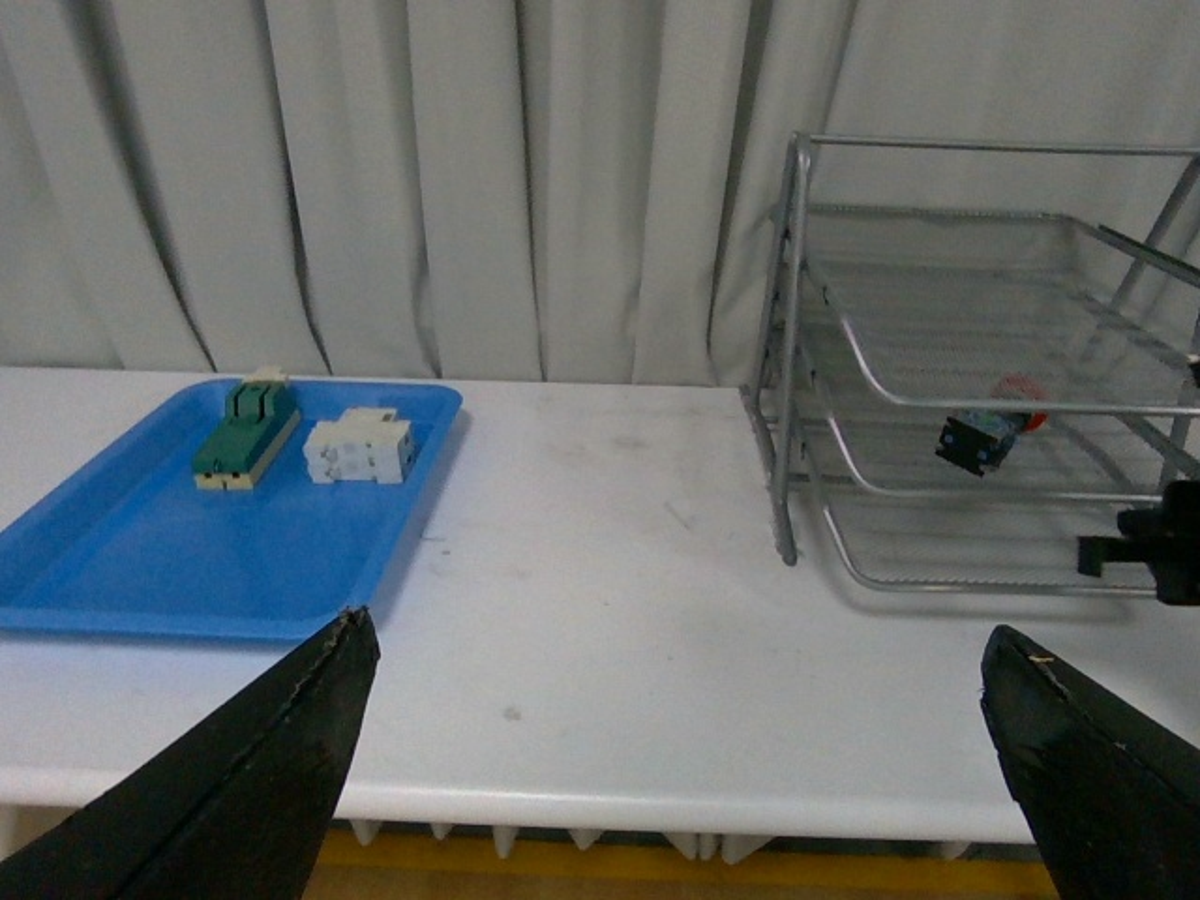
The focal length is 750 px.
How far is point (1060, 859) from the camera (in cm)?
8.4
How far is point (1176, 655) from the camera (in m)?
0.460
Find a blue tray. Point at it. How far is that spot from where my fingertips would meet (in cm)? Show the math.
Where the fingertips would meet: at (664, 618), depth ≈ 10.2 cm
Blue tray: at (113, 565), depth ≈ 51.6 cm
Forward = object depth − fingertip depth = 51.6 − 10.2 = 41.4 cm
Right of the fingertips ≈ -34.7 cm
Down from the fingertips ≈ 5.1 cm
Straight-line distance = √(forward² + right² + down²) = √(41.4² + (-34.7)² + 5.1²) = 54.3 cm
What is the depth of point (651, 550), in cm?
53.8
